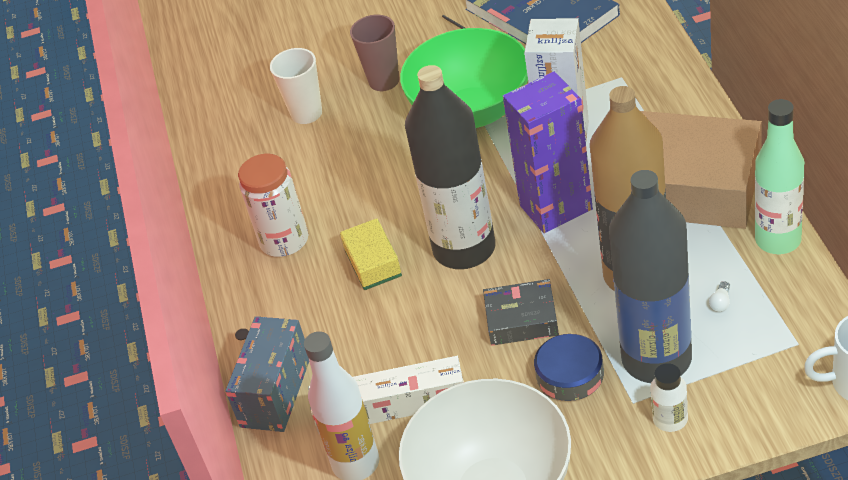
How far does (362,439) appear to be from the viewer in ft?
5.900

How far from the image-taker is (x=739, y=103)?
304.1 centimetres

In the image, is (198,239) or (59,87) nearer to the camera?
(198,239)

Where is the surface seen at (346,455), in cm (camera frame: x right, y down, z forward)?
(-9.2, 25.6, 180.4)

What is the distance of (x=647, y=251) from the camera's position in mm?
1704

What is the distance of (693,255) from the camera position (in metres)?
2.007

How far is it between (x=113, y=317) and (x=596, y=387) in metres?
1.497

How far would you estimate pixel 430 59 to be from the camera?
229.7 centimetres

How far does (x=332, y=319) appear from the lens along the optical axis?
2.030m

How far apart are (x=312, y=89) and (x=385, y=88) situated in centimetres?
12.5

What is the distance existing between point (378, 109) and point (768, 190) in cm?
65.5

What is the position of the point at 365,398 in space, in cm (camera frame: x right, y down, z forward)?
(-7.2, 19.5, 186.7)

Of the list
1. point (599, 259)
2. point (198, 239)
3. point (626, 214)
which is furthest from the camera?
point (198, 239)

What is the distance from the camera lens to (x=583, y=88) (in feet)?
7.037

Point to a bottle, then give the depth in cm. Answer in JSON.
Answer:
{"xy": [651, 280], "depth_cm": 173.5}

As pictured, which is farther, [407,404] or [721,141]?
[721,141]

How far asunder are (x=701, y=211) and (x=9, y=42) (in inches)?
91.66

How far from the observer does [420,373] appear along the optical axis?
1.881m
